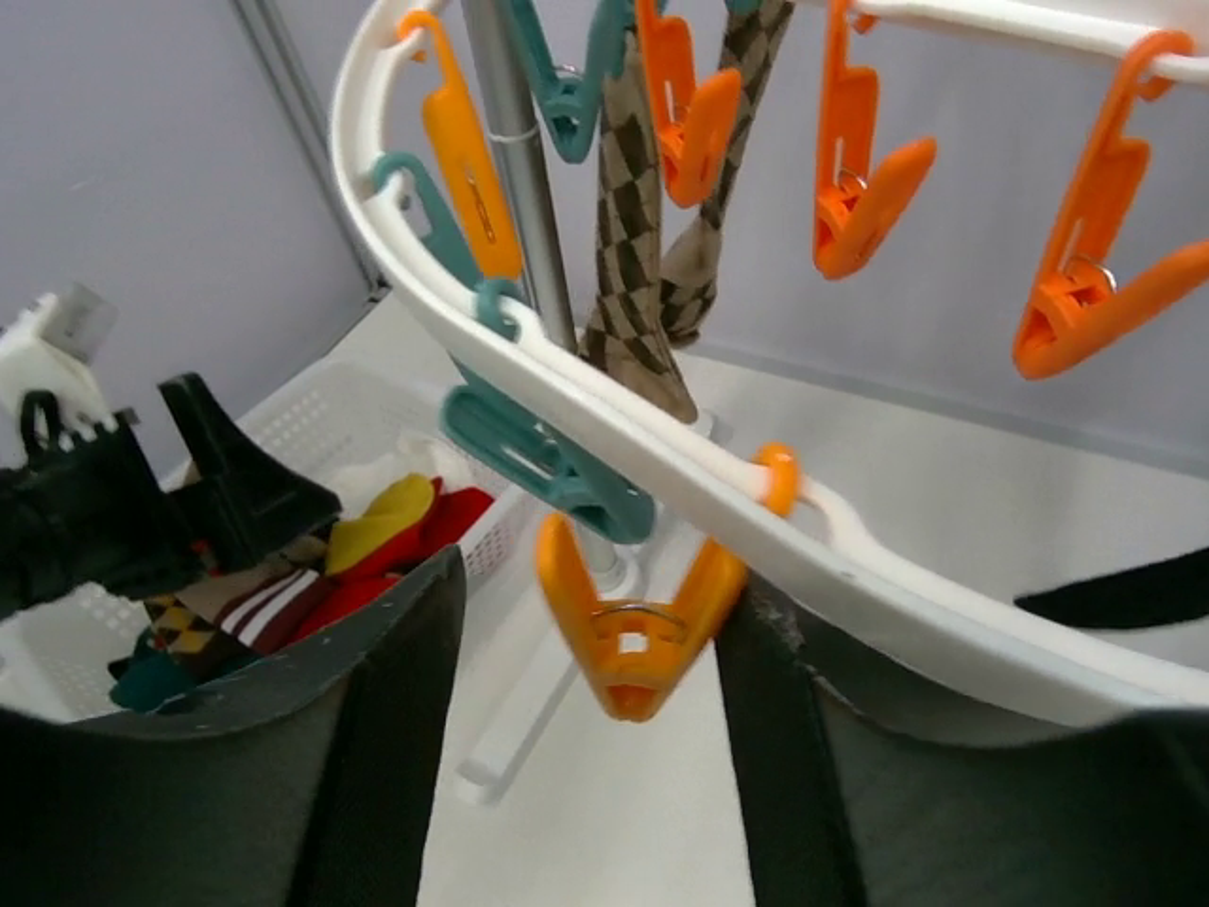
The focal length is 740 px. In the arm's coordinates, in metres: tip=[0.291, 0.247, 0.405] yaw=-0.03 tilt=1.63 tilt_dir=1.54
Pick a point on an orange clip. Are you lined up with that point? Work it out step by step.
Orange clip: at (631, 647)
Going straight down, the gripper lands: below the image
Gap right in the image ~ 0.010 m
Gap up in the image ~ -0.024 m (as if seen from straight overhead; perspective puts the point's pixel above the landing spot)
Image right, in the arm's axes = (cos(yaw), sin(yaw)) = (cos(-0.03), sin(-0.03)) = (1.000, -0.030)
Image up, in the arm's axes = (-sin(yaw), cos(yaw)) = (0.030, 1.000)
Move = gap right * image right + gap up * image up = 0.010 * (1.000, -0.030) + (-0.024) * (0.030, 1.000) = (0.009, -0.024) m
Goal = tip + move = (0.291, 0.247) + (0.009, -0.024) = (0.300, 0.223) m
Length of the move = sqrt(0.009**2 + (-0.024)**2) = 0.026 m
Lined up (within 0.02 m)? 0.026 >= 0.02, so no
